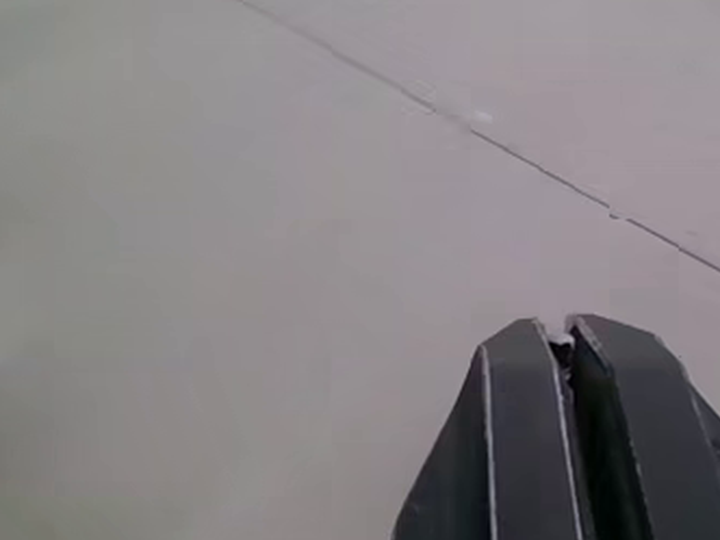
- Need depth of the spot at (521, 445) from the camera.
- 6.6 cm
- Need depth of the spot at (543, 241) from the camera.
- 25.1 cm
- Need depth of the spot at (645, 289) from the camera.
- 23.3 cm
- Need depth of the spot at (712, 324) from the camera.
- 22.1 cm
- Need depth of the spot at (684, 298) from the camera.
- 22.9 cm
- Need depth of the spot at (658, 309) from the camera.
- 22.7 cm
